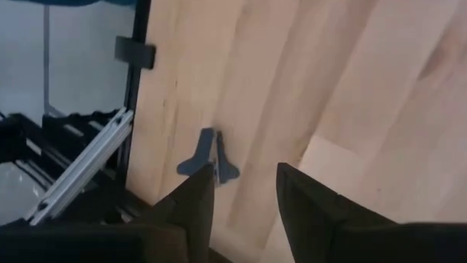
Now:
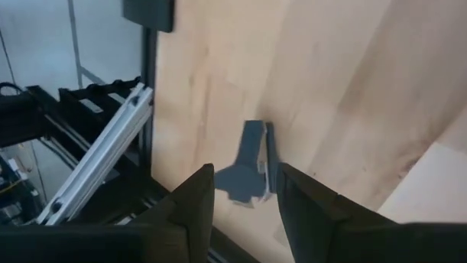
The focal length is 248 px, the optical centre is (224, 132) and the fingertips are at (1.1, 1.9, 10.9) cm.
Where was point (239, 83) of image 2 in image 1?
[198, 105]
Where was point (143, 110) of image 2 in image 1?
[124, 128]
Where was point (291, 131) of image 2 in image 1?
[233, 136]
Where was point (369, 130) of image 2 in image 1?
[278, 130]
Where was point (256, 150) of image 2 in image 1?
[208, 150]
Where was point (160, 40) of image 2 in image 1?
[143, 75]
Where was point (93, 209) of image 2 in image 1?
[71, 213]
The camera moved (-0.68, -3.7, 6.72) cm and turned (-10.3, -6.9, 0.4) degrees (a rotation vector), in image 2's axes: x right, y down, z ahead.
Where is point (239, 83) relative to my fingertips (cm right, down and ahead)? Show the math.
Match in image 1: (198, 105)
Lens distortion: small
Without the rotation = (198, 105) rotated by (10.3, 6.9, -0.4) degrees = (227, 59)
Disparity in y = 59 - 83 = -24 px
Pixels from centre = 59 - 132 = -73 px
Depth = (focal length · move down - pixels from centre · move ahead) / disparity = (248 · (-3.7) - (-73) · 6.72) / (-24) = (-917.6 - (-490.56)) / (-24) = -427.04 / (-24) = 17.8 cm
Right of the camera = (x - centre x) · depth / focal length = (239 - 224) · 17.8 / 248 = 1.1 cm
Down from the camera = (y - centre y) · depth / focal length = (83 - 132) · 17.8 / 248 = -3.5 cm
From the fingertips = (right, down, depth) - fingertips = (1.1, -3.5, 17.8) - (1.1, 1.9, 10.9) = (0.0, -5.4, 6.9) cm
Between the fingers? no
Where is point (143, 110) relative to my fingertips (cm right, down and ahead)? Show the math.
Match in image 1: (124, 128)
Lens distortion: small
Without the rotation = (124, 128) rotated by (10.3, 6.9, -0.4) degrees = (156, 84)
Disparity in y = 84 - 110 = -26 px
Pixels from centre = 84 - 132 = -48 px
Depth = (focal length · move down - pixels from centre · move ahead) / disparity = (248 · (-3.7) - (-48) · 6.72) / (-26) = (-917.6 - (-322.56)) / (-26) = -595.04 / (-26) = 22.9 cm
Right of the camera = (x - centre x) · depth / focal length = (143 - 224) · 22.9 / 248 = -7.5 cm
Down from the camera = (y - centre y) · depth / focal length = (110 - 132) · 22.9 / 248 = -2.0 cm
From the fingertips = (right, down, depth) - fingertips = (-7.5, -2.0, 22.9) - (1.1, 1.9, 10.9) = (-8.6, -3.9, 12.0) cm
Between the fingers? no
